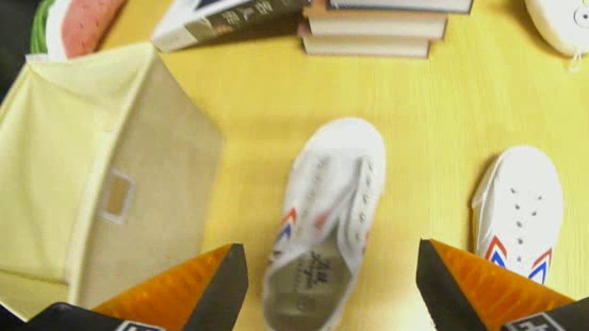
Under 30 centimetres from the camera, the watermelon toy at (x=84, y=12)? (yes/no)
no
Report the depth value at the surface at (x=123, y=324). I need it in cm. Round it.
around 8 centimetres
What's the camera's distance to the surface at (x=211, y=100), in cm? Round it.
around 44 centimetres
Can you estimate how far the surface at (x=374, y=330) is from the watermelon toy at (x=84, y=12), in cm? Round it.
around 65 centimetres
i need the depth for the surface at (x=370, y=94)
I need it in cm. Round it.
around 39 centimetres
